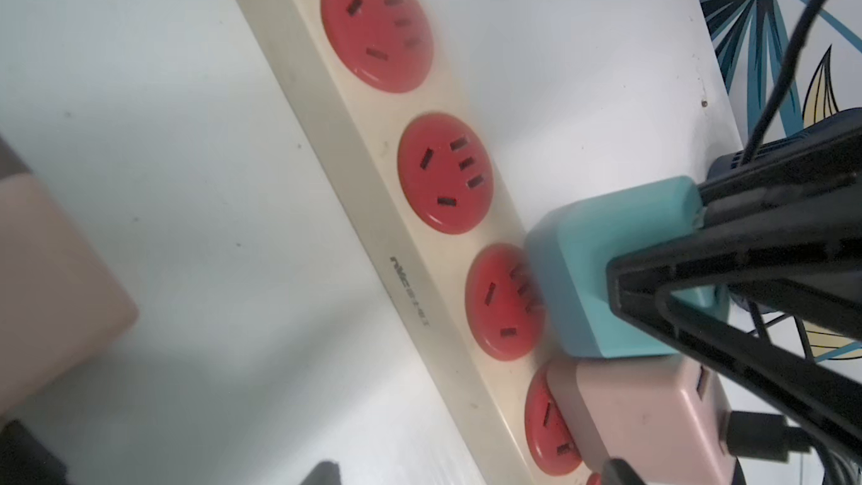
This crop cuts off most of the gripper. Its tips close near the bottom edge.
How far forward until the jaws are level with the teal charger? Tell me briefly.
Looks like 4.0 cm.
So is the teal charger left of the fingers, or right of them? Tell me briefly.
Right for the teal charger.
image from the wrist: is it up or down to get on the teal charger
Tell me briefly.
Move the hand up.
